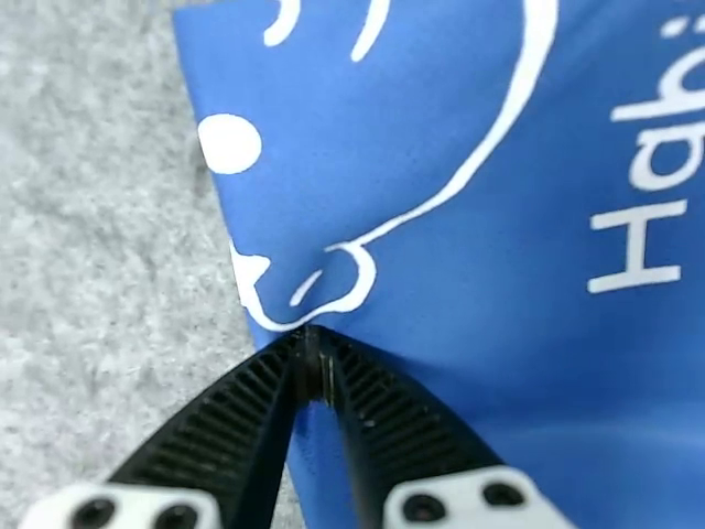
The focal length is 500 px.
When you look at this photo, can you tell me which of the two, the point at [297, 209] or the point at [628, 405], is positioned farther away from the camera that took it? Use a full sentence. -> Given the point at [297, 209] and the point at [628, 405], the farther one from the lens is the point at [628, 405].
When you look at this photo, can you tell me which of the two, the point at [169, 362] or the point at [249, 106], is positioned farther away from the camera that took it? Use a full sentence. -> Given the point at [169, 362] and the point at [249, 106], the farther one from the lens is the point at [169, 362].
When you look at this photo, can you tell me which of the two, the point at [257, 420] or the point at [593, 409], is positioned farther away from the camera that took it? Use a full sentence. -> Given the point at [257, 420] and the point at [593, 409], the farther one from the lens is the point at [593, 409].
